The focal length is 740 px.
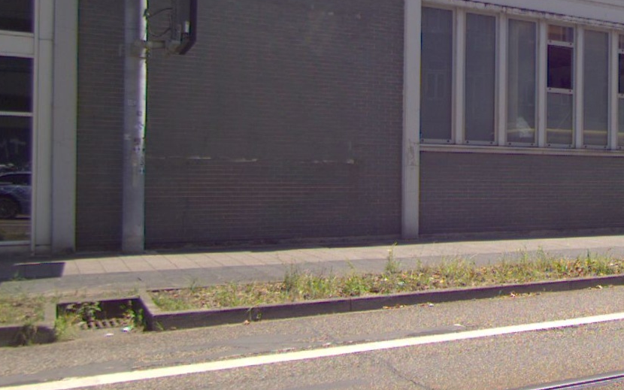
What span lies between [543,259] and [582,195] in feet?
20.8

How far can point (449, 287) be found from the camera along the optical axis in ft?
28.8

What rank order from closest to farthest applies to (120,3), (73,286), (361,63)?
(73,286)
(120,3)
(361,63)

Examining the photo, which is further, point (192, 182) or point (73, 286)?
point (192, 182)

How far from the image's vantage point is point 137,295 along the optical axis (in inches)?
341

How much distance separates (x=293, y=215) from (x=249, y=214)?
2.60ft

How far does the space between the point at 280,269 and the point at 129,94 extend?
401 cm

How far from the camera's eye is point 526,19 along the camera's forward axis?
15276 mm

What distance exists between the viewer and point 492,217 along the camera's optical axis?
49.1 ft

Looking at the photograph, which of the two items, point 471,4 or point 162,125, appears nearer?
point 162,125

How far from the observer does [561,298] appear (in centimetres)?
823

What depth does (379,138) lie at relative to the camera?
555 inches

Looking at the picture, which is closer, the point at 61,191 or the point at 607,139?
the point at 61,191

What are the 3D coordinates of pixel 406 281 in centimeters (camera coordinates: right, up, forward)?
(115, -102, 904)

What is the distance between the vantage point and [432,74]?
47.3ft

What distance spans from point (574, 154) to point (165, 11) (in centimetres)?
883

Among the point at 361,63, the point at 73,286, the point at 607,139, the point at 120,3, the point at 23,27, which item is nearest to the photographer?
the point at 73,286

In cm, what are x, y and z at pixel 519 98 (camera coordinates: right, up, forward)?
(440, 199, 1526)

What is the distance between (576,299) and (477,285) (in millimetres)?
1219

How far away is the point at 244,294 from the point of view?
8.41 metres

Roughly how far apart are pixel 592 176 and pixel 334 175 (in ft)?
20.2

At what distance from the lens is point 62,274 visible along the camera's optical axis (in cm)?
1008

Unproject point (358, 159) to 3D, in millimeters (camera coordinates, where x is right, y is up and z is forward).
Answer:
(881, 638, 14008)
